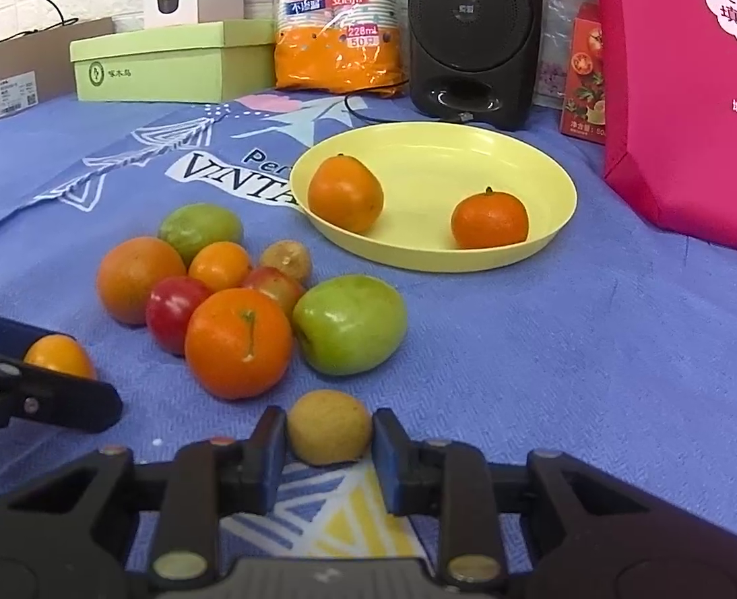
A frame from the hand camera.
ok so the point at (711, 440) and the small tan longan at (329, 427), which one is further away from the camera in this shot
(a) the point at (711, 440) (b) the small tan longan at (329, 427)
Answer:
a
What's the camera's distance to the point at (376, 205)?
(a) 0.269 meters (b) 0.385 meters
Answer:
a
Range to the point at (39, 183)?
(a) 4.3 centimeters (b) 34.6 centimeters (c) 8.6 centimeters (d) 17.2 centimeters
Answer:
b
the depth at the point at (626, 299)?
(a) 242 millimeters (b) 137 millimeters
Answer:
a
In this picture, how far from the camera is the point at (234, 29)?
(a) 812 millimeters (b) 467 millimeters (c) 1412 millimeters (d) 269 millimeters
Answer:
b
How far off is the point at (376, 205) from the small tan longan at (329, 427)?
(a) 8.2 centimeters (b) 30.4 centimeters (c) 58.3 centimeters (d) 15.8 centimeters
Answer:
d
